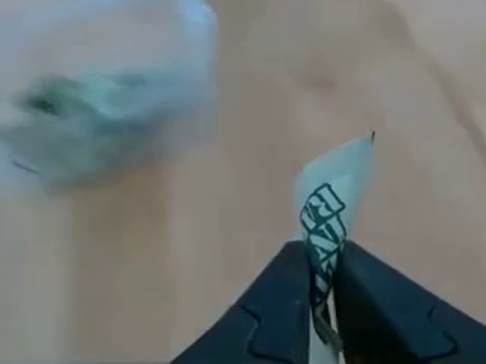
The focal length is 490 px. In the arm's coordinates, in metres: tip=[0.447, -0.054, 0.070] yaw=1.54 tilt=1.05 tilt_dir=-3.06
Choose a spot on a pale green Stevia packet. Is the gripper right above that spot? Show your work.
Pale green Stevia packet: at (332, 180)
Going straight down, the gripper lands at: (316, 255)
Offset right in the picture ≈ 0.006 m
Offset up in the picture ≈ 0.011 m
Picture right, in the arm's axes = (cos(yaw), sin(yaw)) = (cos(1.54), sin(1.54)) = (0.031, 1.000)
Picture up, in the arm's axes = (-sin(yaw), cos(yaw)) = (-1.000, 0.031)
Move = offset right × picture right + offset up × picture up = 0.006 × (0.031, 1.000) + 0.011 × (-1.000, 0.031) = (-0.011, 0.006) m
Goal = tip + move = (0.447, -0.054) + (-0.011, 0.006) = (0.436, -0.048) m
Distance to move = √((-0.011)² + 0.006²) = 0.013 m
Lined up (within 0.02 m)? 0.013 < 0.02, so yes
